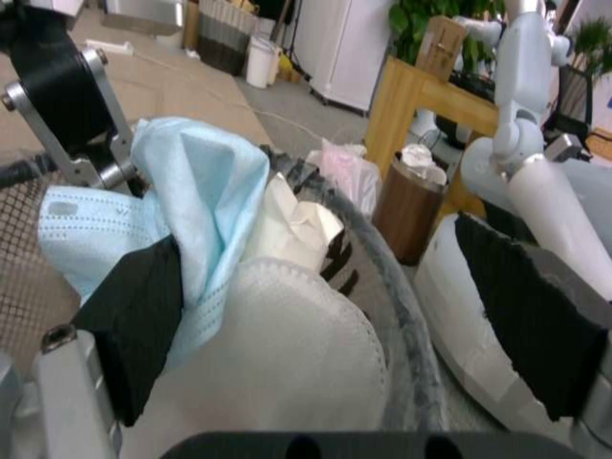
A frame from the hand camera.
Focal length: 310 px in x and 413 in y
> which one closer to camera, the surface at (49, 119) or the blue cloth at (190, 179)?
The blue cloth at (190, 179), I think.
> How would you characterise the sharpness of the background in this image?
Slightly soft but recognisable
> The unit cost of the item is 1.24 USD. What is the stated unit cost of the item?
1.24 USD
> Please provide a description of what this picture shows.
A robotic gripper holds a light blue face mask above a lined waste bin containing a white mask and crumpled paper, with robot arms, a wooden frame and plants in the room beyond.
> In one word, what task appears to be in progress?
Disposal
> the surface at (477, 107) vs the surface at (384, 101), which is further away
The surface at (384, 101) is more distant.
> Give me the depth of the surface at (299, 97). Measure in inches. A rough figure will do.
The surface at (299, 97) sits about 108 inches away.
